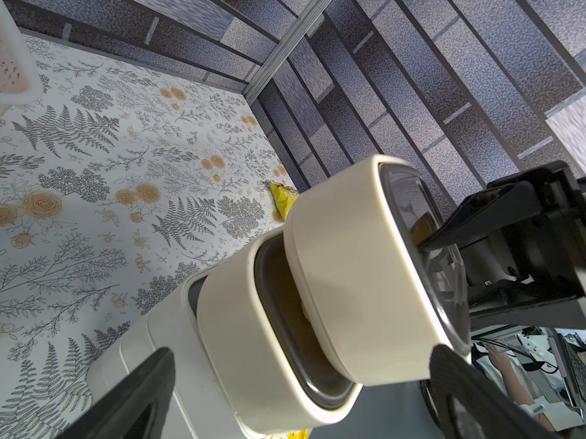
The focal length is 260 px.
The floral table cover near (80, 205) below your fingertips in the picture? no
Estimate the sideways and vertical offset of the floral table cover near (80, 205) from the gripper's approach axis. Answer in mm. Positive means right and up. -326, -86
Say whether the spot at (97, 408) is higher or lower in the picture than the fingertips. lower
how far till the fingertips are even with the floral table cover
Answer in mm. 290
